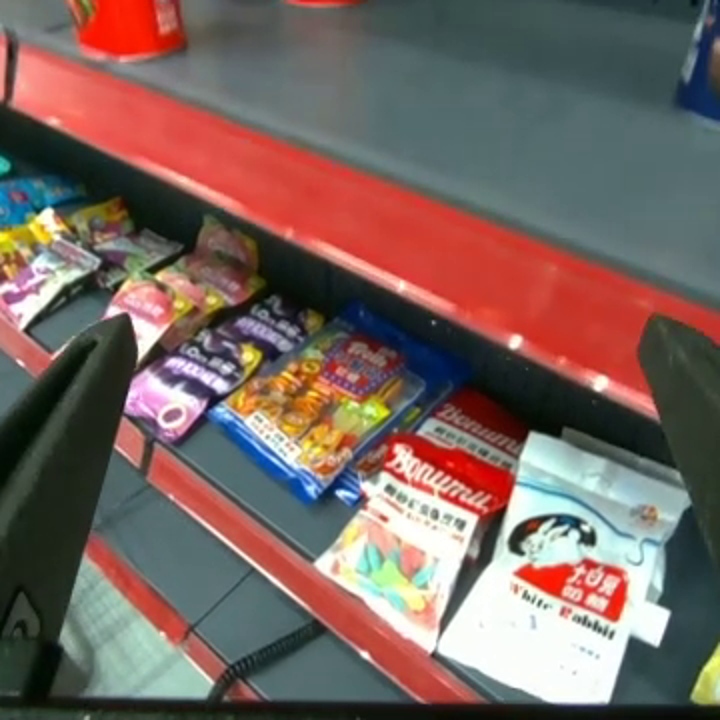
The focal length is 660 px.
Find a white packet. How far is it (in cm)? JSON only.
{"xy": [539, 631], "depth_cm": 54.2}
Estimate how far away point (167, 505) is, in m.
1.090
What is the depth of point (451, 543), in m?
0.585
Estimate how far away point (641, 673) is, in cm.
54.6
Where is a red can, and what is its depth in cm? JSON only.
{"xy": [121, 39], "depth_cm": 37.5}
